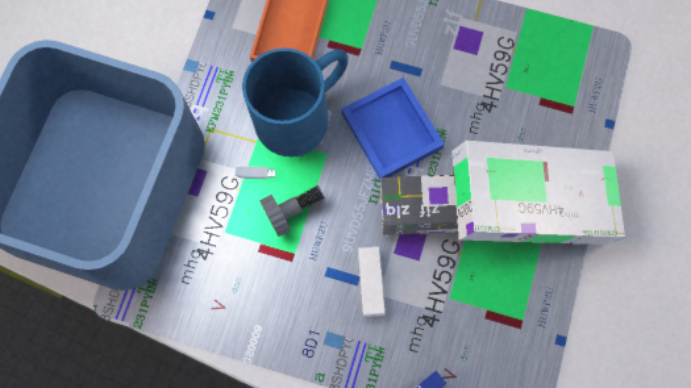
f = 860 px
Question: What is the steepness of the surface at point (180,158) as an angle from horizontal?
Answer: ~90°

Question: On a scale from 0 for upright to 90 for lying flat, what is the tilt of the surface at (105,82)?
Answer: ~0°

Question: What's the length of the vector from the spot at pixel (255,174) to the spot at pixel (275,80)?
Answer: ~9.2 centimeters

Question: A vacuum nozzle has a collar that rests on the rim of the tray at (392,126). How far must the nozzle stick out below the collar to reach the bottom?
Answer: ~0.8 centimeters

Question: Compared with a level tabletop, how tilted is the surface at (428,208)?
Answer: ~0°

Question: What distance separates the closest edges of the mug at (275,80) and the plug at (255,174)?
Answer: ~1.6 centimeters

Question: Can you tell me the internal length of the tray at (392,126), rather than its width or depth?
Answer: ~6.7 centimeters

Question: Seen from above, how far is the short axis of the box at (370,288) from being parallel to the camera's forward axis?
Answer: ~86°

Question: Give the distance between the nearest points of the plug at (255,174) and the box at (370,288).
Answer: ~10.8 centimeters

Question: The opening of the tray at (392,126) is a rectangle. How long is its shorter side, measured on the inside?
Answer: ~5.7 centimeters

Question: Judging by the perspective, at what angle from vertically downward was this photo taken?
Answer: ~16°

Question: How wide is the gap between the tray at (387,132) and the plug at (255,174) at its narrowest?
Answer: ~8.4 centimeters

